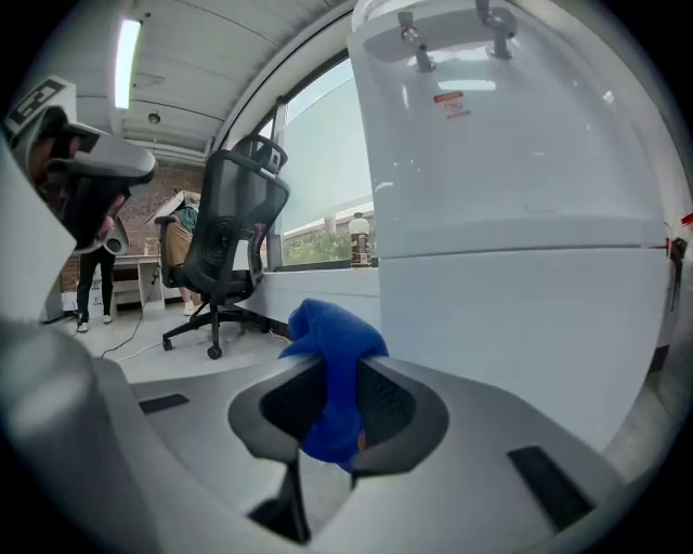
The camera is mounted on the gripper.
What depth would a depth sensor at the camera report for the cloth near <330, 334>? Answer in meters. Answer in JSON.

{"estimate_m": 0.100}

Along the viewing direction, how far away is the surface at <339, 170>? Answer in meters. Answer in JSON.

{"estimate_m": 1.016}

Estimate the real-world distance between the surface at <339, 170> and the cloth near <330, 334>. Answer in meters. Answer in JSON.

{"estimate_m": 1.191}

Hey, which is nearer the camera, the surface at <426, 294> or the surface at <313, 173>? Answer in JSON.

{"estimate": "surface at <426, 294>"}

